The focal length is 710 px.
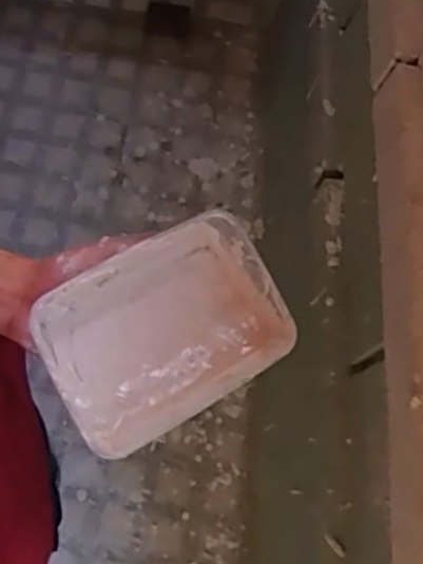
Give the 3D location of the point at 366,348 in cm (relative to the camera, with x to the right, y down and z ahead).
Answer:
(21.6, 9.2, 104.6)

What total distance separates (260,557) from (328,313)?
2.096 ft

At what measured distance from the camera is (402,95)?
0.927 m

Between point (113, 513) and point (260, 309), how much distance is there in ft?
3.436

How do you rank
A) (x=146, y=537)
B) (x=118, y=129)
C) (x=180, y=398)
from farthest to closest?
(x=118, y=129) → (x=146, y=537) → (x=180, y=398)

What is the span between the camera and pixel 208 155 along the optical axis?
68.99 inches

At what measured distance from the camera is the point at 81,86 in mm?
1756

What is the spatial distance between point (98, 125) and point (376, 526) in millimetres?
1152

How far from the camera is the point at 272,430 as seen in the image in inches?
58.29

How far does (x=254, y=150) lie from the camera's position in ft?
5.739

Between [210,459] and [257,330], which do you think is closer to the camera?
[257,330]

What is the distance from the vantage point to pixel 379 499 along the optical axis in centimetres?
96.3

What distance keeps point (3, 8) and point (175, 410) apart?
1.605 meters

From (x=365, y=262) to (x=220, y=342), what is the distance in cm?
59.3

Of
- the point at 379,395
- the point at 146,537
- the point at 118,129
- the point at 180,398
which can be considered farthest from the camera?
the point at 118,129

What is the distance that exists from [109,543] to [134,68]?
1.135 metres

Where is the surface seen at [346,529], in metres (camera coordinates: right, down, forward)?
(0.177, 0.330, 0.995)

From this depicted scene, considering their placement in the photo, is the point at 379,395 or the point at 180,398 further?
the point at 379,395

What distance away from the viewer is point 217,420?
156.5 centimetres

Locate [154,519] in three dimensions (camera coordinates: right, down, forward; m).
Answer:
(-0.119, 0.481, 1.470)

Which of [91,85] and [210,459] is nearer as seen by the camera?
[210,459]

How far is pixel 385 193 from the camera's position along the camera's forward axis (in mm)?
909

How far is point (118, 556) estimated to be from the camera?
1440 mm
